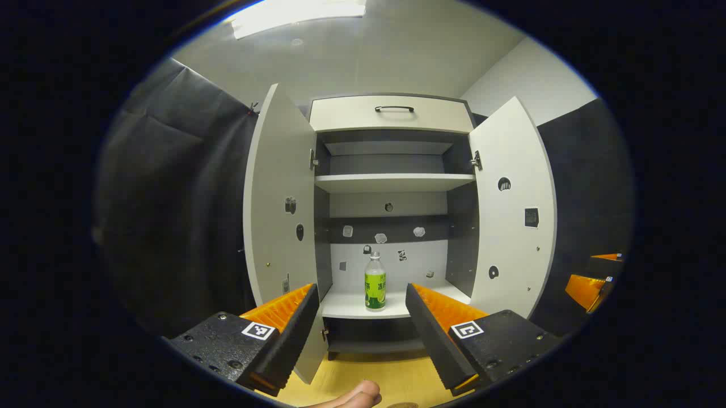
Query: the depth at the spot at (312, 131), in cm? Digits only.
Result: 43.7
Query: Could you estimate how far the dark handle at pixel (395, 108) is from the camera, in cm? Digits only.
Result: 46.0
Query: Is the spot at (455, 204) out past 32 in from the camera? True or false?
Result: False
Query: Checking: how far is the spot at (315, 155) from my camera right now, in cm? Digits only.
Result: 46.6
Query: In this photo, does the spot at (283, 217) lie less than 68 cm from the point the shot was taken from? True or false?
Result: True
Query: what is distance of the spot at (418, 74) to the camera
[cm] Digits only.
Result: 142.0
